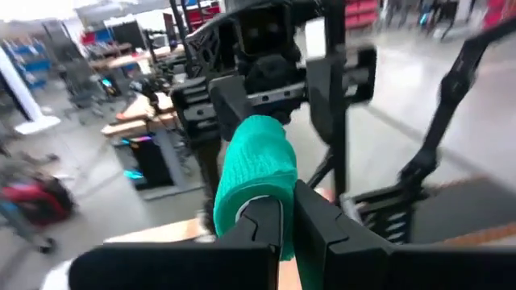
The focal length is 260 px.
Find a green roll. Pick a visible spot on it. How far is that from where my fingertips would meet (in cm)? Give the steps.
Where the fingertips would meet: at (283, 192), depth ≈ 11.0 cm
Green roll: at (259, 168), depth ≈ 9.2 cm
Forward = object depth - fingertip depth = 9.2 - 11.0 = -1.8 cm
Right of the fingertips ≈ -1.0 cm
Down from the fingertips ≈ -1.1 cm
Distance = √(forward² + right² + down²) = √((-1.8)² + (-1.0)² + (-1.1)²) = 2.3 cm
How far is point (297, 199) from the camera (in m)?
0.086
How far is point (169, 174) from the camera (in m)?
2.185
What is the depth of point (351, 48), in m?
0.230
